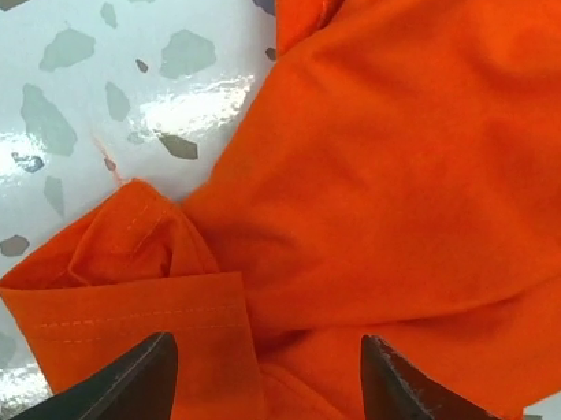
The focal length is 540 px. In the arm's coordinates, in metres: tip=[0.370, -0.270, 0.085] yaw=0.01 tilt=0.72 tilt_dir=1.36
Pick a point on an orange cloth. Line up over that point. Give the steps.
Orange cloth: pixel (260, 376)
Going straight down, the gripper lands at: (248, 309)
Gap right in the picture ≈ 0.004 m
Gap up in the picture ≈ -0.023 m
Picture right, in the arm's axes = (cos(yaw), sin(yaw)) = (cos(0.01), sin(0.01)) = (1.000, 0.010)
Picture up, in the arm's axes = (-sin(yaw), cos(yaw)) = (-0.010, 1.000)
Move = gap right * picture right + gap up * picture up = 0.004 * (1.000, 0.010) + (-0.023) * (-0.010, 1.000) = (0.004, -0.023) m
New position = tip + move = (0.370, -0.270) + (0.004, -0.023) = (0.374, -0.293) m
Distance to move = sqrt(0.004^2 + (-0.023)^2) = 0.023 m
Lined up to begin with (within 0.02 m)? 0.023 >= 0.02, so no
